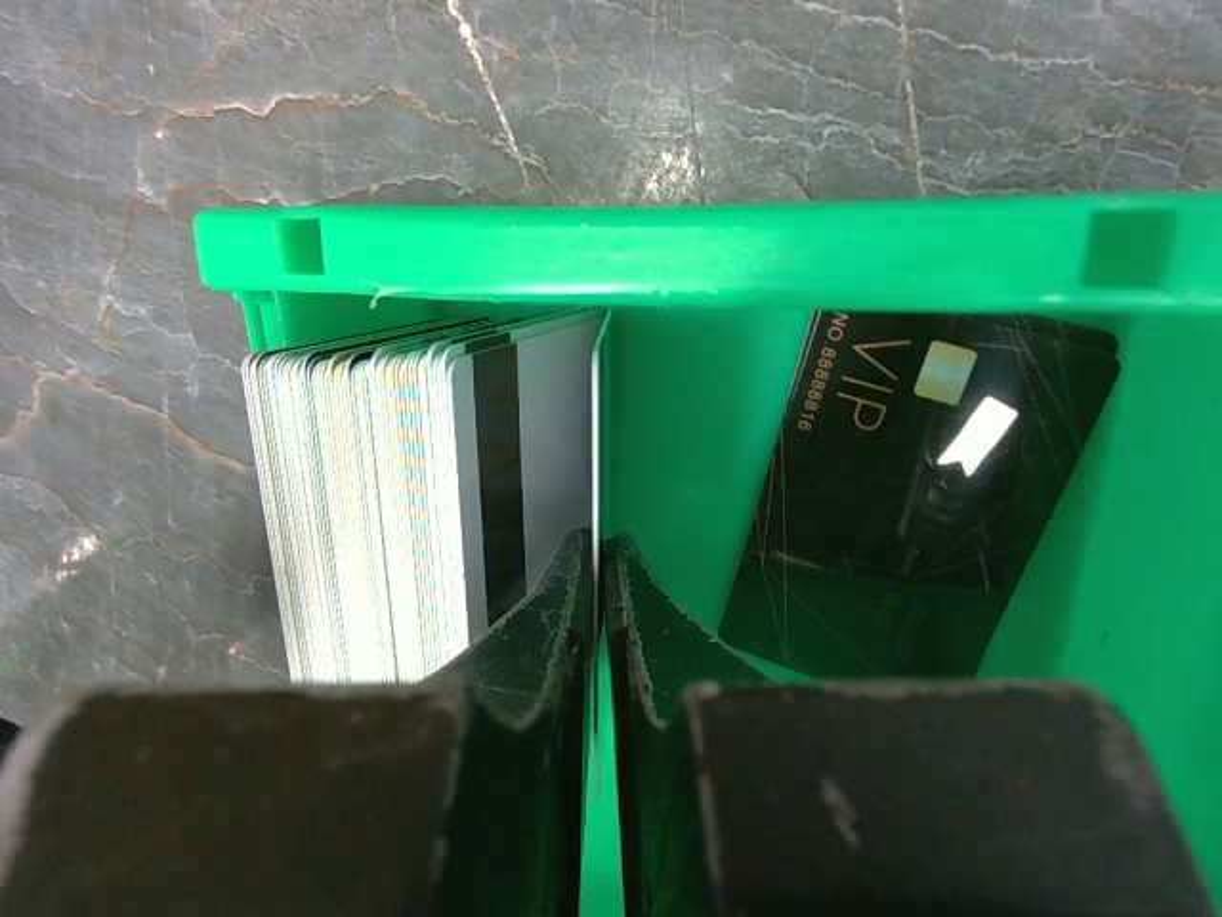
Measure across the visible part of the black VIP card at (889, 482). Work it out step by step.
True size ≈ 5.3 cm
Edges: (778, 449), (1043, 528)
Size in pixels = √((1043 - 778)² + (528 - 449)²) = 277 px
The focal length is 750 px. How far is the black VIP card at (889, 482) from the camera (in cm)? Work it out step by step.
Depth = focal length · true size / size in pixels = 750 · 5.3 / 277 = 14.4 cm
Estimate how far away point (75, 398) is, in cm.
22.6
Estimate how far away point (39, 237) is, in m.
0.211
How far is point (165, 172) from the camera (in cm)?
19.1
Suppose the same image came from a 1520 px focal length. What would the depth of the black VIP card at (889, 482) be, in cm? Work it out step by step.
Depth = focal length · true size / size in pixels = 1520 · 5.3 / 277 = 29.1 cm
